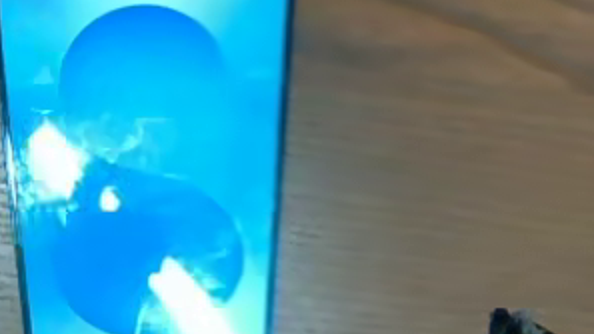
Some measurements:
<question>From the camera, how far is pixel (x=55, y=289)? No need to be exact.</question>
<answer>Its depth is about 0.18 m.</answer>
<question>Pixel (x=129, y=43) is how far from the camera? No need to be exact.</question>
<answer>Approximately 0.16 m.</answer>
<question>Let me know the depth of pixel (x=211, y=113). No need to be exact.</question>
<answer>Roughly 0.17 m from the viewpoint.</answer>
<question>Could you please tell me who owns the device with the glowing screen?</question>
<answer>Sorry, I can't tell.</answer>
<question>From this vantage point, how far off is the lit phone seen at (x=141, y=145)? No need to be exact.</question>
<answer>It's about 0.17 m away.</answer>
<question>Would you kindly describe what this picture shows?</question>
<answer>A phone-like device with a bright blue screen, marked by rounded darker blue shapes and white glare, lies on a brown wood-grain surface, with a small dark object partly visible at the bottom edge.</answer>
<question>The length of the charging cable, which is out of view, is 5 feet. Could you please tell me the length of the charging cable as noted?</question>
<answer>The charging cable is noted as 5 feet long.</answer>
